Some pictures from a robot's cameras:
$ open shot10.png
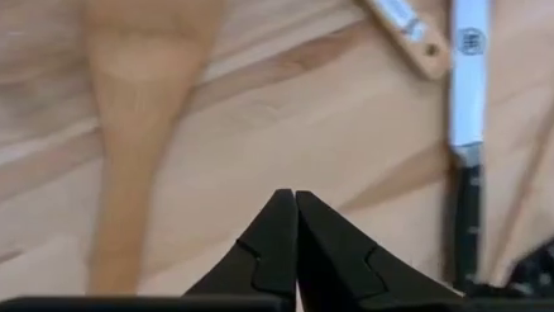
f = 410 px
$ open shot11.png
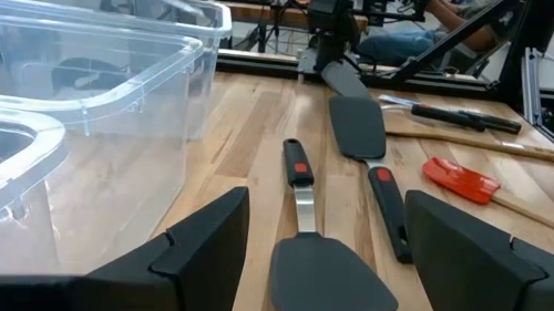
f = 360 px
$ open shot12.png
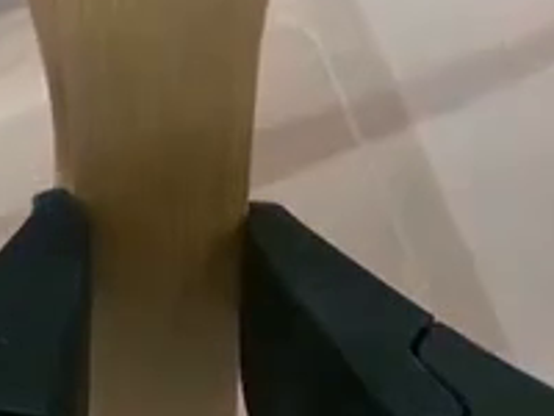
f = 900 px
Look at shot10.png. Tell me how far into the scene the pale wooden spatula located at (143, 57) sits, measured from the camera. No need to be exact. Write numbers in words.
Nineteen centimetres

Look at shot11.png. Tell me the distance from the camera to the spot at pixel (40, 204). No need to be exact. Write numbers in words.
Eighteen centimetres

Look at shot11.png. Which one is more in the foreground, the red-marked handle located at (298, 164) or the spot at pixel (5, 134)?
The spot at pixel (5, 134)

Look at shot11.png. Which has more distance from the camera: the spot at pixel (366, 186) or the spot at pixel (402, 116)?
The spot at pixel (402, 116)

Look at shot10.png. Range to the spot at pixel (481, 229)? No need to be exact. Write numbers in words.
Thirty centimetres

